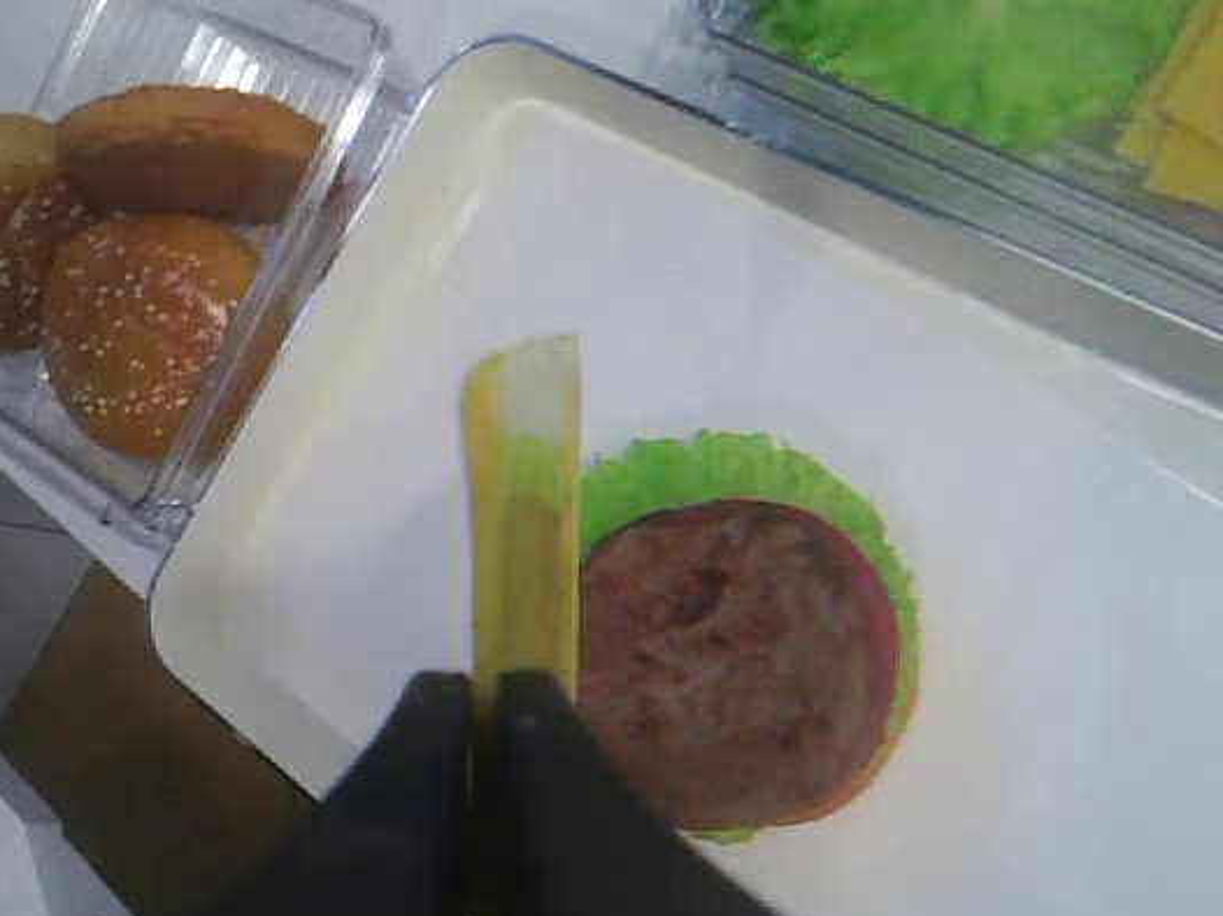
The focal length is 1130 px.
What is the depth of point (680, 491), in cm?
33.9
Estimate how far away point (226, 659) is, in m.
0.419
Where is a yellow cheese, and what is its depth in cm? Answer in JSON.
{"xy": [1138, 145], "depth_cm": 28.8}
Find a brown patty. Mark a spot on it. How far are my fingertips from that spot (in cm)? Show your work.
Where the fingertips would meet: pixel (480, 755), depth ≈ 12.2 cm
Brown patty: pixel (740, 621), depth ≈ 30.4 cm
Forward = object depth - fingertip depth = 30.4 - 12.2 = 18.2 cm
Right of the fingertips ≈ 6.9 cm
Down from the fingertips ≈ 0.1 cm
Total distance = sqrt(forward^2 + right^2 + down^2) = sqrt(18.2^2 + 6.9^2 + 0.1^2) = 19.5 cm
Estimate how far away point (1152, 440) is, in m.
0.307
